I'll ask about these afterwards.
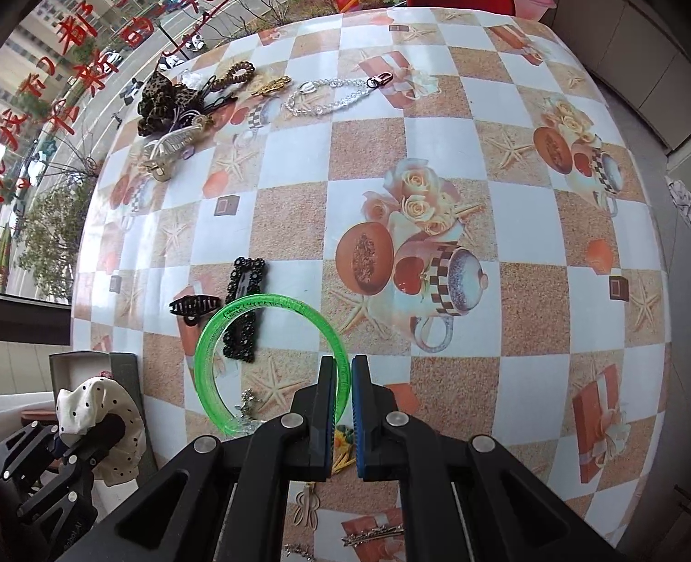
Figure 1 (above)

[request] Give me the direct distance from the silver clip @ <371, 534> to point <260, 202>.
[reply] About 294mm
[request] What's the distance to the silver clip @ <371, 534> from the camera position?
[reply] About 155mm
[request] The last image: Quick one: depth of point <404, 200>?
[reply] About 204mm
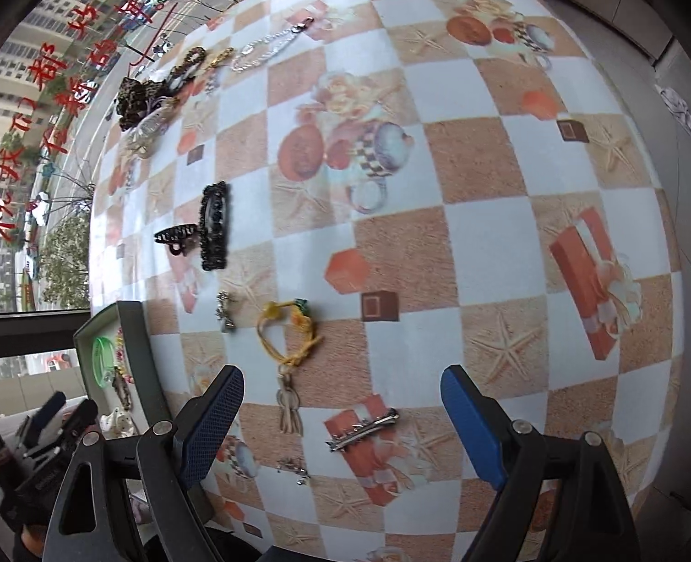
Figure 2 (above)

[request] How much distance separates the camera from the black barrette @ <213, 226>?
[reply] About 228mm
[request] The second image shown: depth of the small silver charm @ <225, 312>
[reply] About 229mm
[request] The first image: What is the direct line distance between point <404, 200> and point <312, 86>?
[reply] About 170mm
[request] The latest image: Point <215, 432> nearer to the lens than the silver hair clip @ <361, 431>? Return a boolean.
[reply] True
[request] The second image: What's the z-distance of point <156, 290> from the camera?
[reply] About 265mm
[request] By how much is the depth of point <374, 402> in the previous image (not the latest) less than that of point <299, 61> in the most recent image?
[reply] 141mm
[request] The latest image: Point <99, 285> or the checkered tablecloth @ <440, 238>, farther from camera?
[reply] Point <99, 285>
